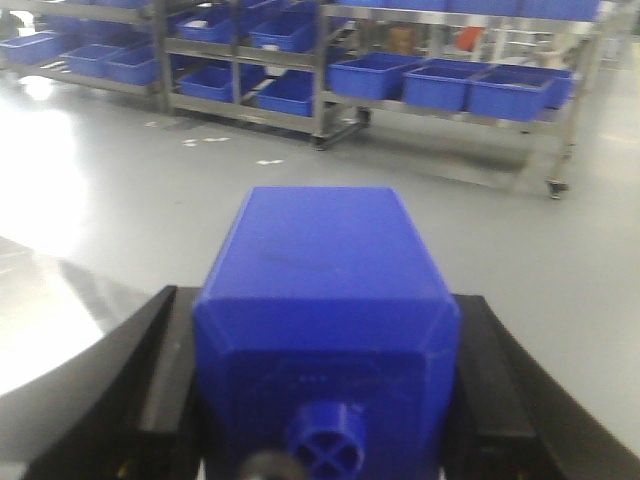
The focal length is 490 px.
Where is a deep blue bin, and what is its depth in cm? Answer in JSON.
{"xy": [327, 317], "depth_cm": 8.3}
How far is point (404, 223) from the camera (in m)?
0.12
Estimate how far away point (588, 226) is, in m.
2.09
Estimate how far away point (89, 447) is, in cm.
6.8
